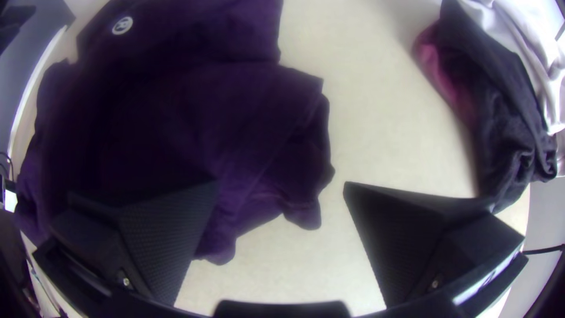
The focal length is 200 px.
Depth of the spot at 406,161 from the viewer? 134 mm
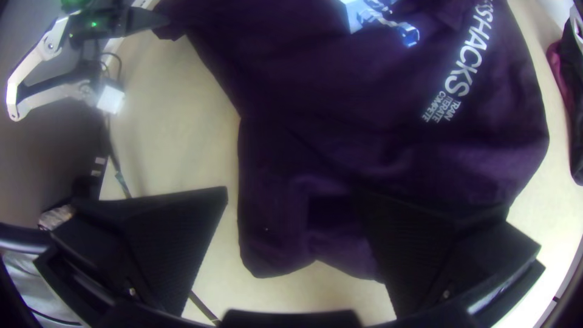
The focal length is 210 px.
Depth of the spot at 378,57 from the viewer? 174 mm
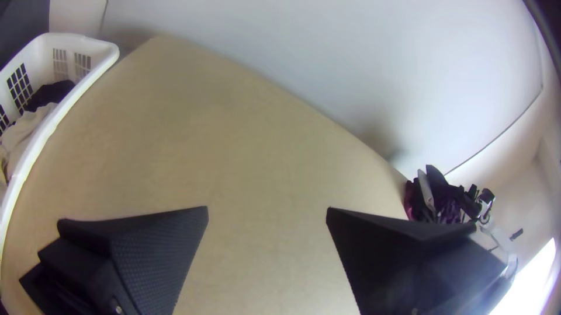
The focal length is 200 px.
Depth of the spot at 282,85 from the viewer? 650 mm
